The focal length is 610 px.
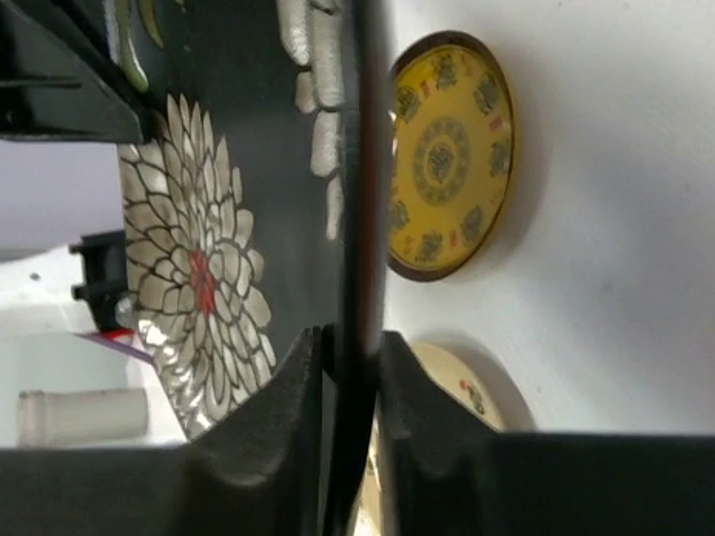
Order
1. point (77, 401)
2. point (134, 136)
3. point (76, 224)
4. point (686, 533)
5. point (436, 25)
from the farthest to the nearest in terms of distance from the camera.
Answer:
point (77, 401) > point (76, 224) > point (436, 25) > point (134, 136) > point (686, 533)

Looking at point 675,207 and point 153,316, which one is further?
point 153,316

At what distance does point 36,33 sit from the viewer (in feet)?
0.754

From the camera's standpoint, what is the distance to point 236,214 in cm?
20.1

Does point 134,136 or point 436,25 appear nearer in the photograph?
point 134,136

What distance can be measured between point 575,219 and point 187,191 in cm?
17.9

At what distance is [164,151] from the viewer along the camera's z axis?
0.234m

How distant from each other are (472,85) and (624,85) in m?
0.097

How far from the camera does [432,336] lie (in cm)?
37.9

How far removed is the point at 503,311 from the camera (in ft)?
1.077

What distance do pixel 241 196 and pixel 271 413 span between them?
116mm

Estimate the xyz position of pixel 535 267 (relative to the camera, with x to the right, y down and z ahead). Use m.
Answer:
(0.091, -0.001, 0.309)

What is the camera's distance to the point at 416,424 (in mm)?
86

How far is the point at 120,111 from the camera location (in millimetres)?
223

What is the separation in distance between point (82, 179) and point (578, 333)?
68.5 centimetres

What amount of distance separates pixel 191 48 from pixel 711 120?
0.645 ft

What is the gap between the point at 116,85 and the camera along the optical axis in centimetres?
22.1

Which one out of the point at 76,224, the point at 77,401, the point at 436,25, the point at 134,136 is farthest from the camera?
the point at 77,401

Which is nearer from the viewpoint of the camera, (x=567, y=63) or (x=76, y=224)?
(x=567, y=63)

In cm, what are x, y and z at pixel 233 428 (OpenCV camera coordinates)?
(-1.7, 2.2, 8.5)

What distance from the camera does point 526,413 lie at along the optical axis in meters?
0.314

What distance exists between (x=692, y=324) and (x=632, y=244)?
0.138ft

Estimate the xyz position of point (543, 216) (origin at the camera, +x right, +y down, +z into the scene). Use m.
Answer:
(0.094, -0.026, 0.305)
